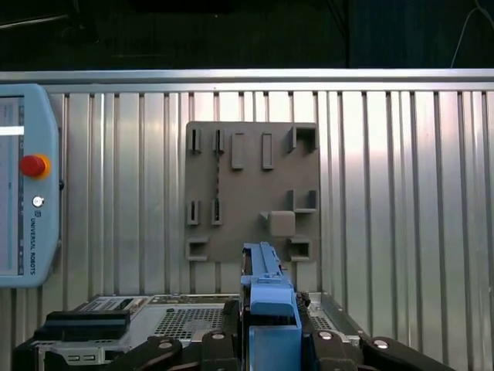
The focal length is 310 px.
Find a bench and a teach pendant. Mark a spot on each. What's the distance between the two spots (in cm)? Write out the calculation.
Bench: at (386, 194), depth ≈ 48.6 cm
Teach pendant: at (28, 186), depth ≈ 43.3 cm
Gap across the image ≈ 53.6 cm
Depth gap = 48.6 − 43.3 = 5.3 cm
Straight-line distance = √(gap across the image² + depth gap²) = √(53.6² + 5.3²) = 53.9 cm
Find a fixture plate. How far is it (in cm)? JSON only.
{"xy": [252, 186], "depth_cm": 47.2}
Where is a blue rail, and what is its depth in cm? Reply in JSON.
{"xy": [265, 290], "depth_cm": 13.2}
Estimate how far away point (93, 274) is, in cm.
47.0
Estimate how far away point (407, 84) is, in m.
0.493
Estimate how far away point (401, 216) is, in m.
0.486
